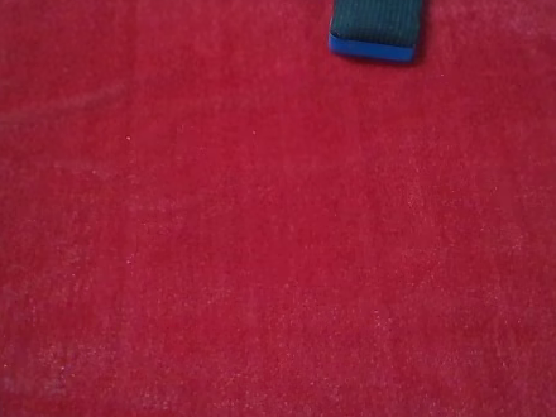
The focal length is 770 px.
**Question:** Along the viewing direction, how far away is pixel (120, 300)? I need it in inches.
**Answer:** 15.6 inches.

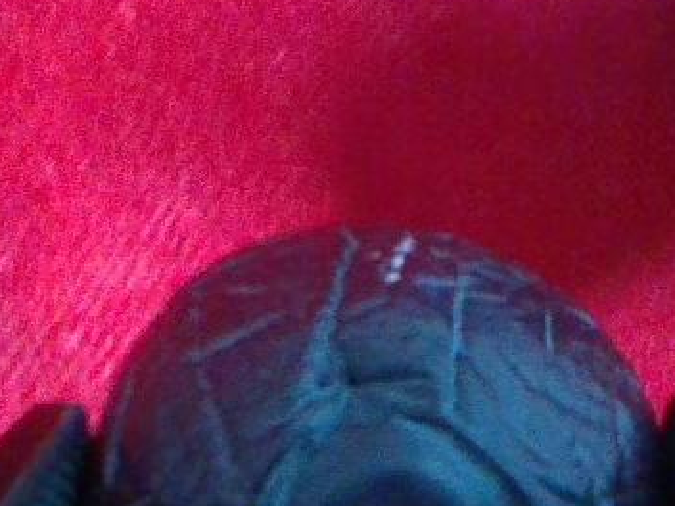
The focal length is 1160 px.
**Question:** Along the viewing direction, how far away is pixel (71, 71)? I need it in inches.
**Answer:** 6.9 inches.

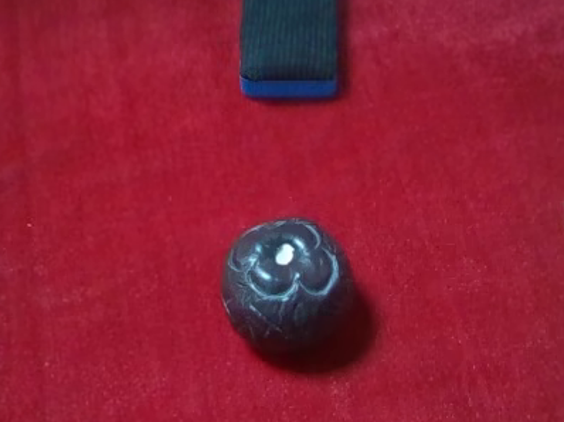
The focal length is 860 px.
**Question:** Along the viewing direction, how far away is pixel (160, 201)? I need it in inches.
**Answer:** 17.6 inches.

